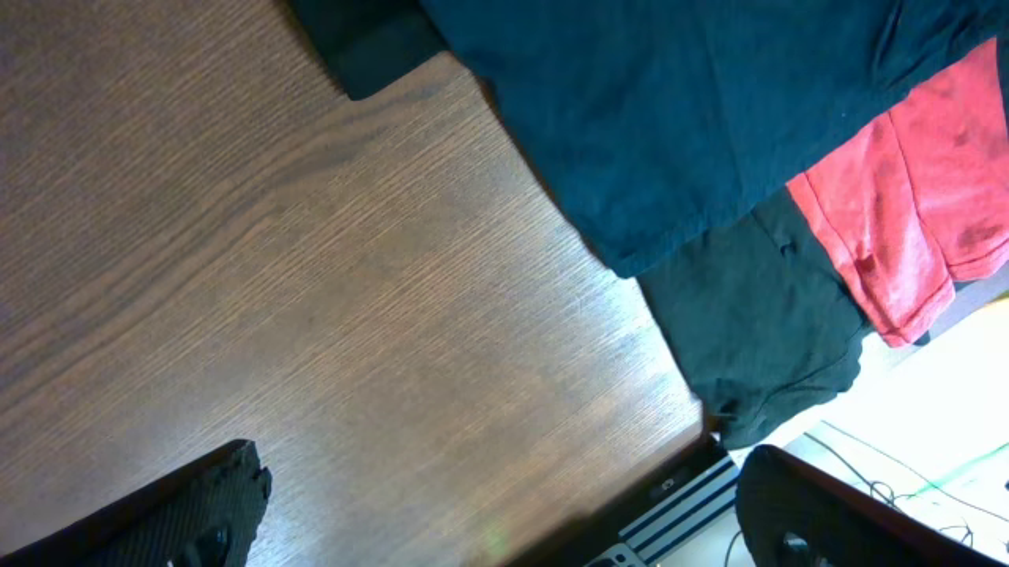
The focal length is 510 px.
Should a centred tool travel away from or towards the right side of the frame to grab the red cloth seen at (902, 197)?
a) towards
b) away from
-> a) towards
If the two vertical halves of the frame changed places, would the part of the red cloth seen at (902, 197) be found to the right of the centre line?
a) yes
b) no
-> b) no
